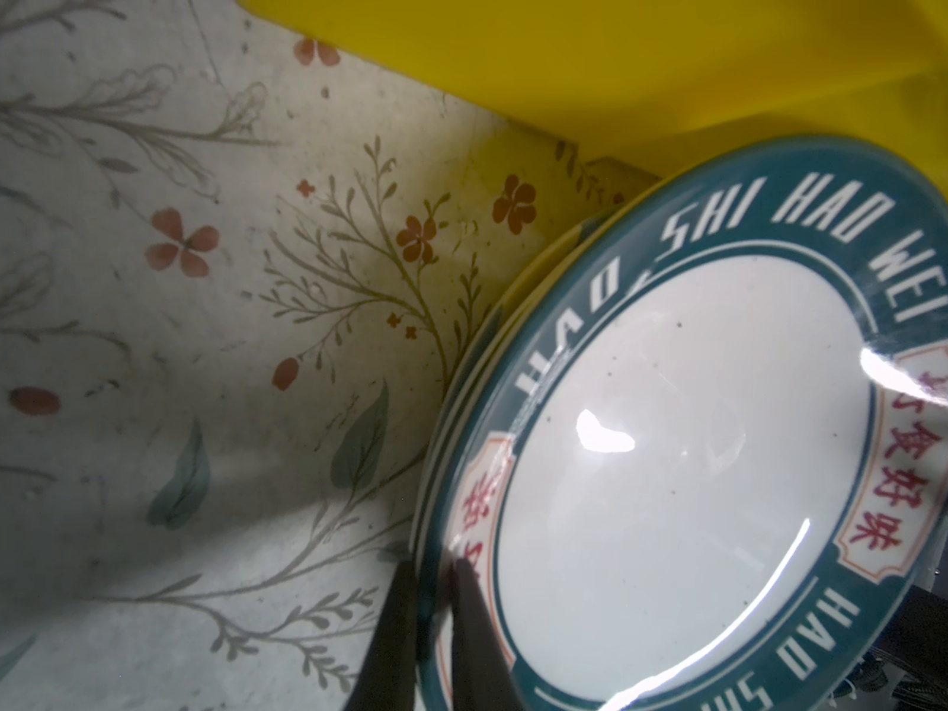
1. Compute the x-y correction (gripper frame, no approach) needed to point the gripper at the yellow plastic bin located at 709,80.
5.4 cm to the right, 9.7 cm up
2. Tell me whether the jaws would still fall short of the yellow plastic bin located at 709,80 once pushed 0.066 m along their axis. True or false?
false
